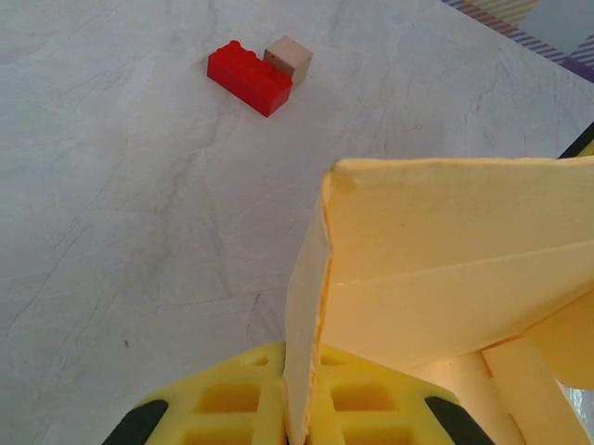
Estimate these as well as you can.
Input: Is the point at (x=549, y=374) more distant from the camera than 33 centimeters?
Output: No.
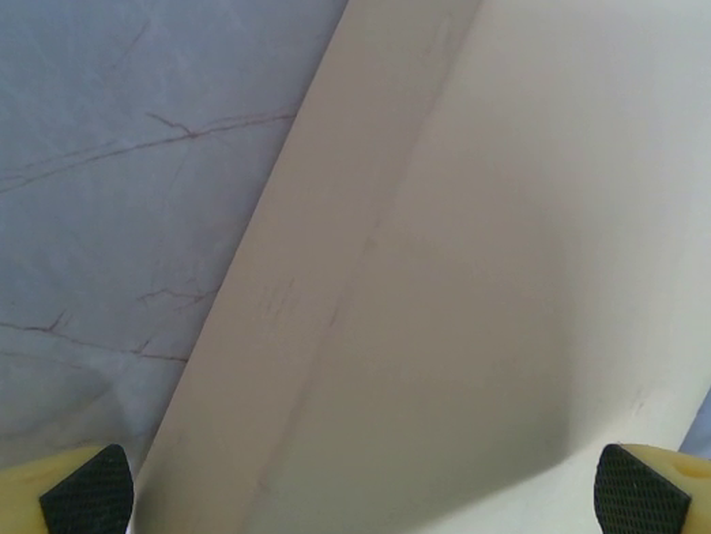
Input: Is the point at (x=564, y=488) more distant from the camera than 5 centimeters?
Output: Yes.
